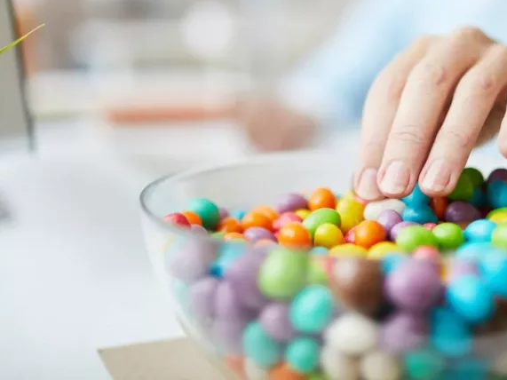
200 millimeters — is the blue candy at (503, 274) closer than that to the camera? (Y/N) N
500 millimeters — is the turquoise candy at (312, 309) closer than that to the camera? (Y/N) Y
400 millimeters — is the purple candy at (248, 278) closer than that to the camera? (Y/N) Y
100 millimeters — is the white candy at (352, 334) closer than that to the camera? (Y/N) N
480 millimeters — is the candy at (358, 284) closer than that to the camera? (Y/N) Y
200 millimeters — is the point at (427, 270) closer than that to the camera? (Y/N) N
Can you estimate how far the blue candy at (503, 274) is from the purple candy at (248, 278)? ~69 millimeters
